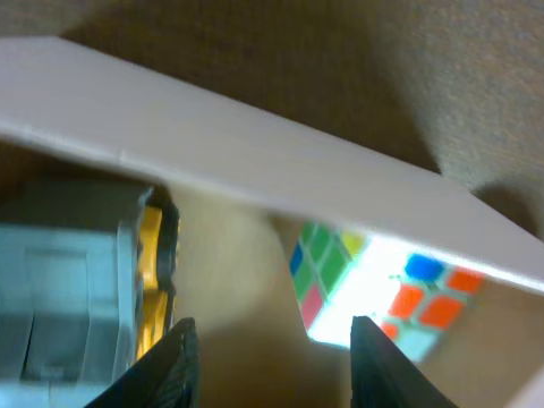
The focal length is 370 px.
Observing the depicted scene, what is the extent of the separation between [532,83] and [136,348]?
20.5 centimetres

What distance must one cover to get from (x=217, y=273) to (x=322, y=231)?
6.5 cm

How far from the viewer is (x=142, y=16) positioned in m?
0.139

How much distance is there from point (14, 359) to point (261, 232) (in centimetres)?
11.1

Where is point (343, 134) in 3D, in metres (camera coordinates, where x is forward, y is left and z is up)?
(0.172, -0.033, 0.032)

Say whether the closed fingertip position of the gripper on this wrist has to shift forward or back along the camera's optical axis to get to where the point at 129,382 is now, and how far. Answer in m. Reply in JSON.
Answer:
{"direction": "back", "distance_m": 0.032}

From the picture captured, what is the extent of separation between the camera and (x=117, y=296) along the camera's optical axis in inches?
4.58

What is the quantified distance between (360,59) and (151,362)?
14.2cm

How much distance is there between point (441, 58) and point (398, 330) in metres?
0.118

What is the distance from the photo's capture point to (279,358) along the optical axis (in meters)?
0.226

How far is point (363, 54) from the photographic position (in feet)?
0.516

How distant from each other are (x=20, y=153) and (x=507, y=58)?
0.213 m

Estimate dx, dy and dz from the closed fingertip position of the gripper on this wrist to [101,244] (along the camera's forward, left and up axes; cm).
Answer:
(1.4, 4.9, 2.2)

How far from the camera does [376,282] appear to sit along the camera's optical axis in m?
0.138

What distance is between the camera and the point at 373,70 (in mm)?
161

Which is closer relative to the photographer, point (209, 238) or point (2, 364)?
point (2, 364)

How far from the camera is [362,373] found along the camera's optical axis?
83mm

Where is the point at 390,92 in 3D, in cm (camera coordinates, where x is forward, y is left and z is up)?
(16.6, -5.3, 5.0)

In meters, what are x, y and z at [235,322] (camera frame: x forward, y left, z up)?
(0.209, 0.021, -0.067)

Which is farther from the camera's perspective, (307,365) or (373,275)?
(307,365)

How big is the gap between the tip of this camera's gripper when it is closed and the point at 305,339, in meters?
0.138

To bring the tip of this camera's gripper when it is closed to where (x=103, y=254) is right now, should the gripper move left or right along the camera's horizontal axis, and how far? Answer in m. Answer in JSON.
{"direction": "left", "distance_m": 0.049}

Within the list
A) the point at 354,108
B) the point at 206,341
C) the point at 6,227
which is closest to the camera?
the point at 6,227

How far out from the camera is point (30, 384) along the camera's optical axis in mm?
112

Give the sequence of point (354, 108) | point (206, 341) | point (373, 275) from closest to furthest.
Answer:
point (373, 275) → point (354, 108) → point (206, 341)

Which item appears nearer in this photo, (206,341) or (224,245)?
(224,245)

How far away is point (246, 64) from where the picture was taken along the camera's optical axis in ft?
0.500
